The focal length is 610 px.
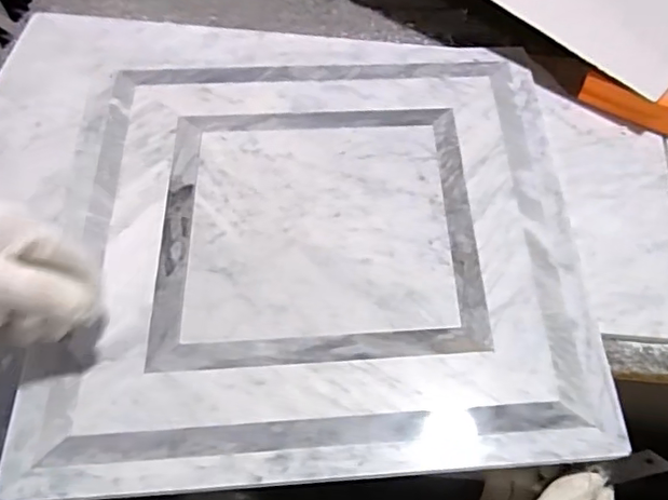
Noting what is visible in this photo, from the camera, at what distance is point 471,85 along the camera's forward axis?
579 mm

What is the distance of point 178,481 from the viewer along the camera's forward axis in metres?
0.390

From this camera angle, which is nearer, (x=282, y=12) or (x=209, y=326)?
(x=209, y=326)

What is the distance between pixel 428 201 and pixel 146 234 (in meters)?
0.223

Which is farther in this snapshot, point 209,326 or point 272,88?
point 272,88

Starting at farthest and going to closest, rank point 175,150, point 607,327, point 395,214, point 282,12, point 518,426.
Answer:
point 282,12 → point 175,150 → point 395,214 → point 607,327 → point 518,426

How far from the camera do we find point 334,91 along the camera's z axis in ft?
1.908

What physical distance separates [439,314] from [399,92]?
23.5 cm

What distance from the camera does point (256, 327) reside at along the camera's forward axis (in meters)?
0.445

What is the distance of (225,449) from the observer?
0.398 m

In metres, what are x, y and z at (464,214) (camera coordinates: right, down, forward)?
(0.107, -0.028, 0.493)

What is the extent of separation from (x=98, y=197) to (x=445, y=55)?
0.342 meters

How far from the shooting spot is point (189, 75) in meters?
0.602

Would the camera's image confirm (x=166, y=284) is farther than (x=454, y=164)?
No

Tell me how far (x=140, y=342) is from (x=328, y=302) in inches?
5.24

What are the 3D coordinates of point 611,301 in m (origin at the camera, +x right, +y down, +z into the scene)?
(0.215, 0.040, 0.451)

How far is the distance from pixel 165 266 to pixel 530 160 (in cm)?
31.1

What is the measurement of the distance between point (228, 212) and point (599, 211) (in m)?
0.309

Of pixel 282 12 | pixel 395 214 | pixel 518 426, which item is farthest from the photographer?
pixel 282 12

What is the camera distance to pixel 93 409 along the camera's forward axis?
1.374ft

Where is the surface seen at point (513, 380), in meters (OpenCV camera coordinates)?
(0.125, 0.091, 0.411)

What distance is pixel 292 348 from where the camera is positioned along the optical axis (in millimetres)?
434

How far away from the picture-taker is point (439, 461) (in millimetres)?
383
